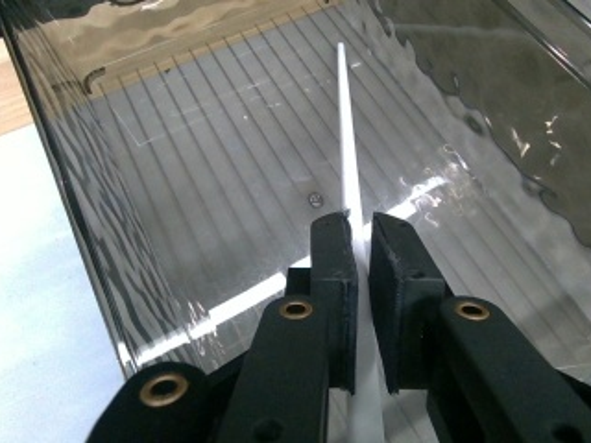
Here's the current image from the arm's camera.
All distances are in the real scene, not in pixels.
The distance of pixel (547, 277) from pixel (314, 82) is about 15 centimetres.
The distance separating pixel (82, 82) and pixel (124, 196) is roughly 8 centimetres.
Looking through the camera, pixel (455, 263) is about 17 centimetres away.
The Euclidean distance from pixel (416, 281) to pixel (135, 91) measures 20 centimetres.
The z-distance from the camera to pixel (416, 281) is 7 centimetres.
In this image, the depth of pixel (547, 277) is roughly 17 centimetres.
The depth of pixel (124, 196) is 19 centimetres.
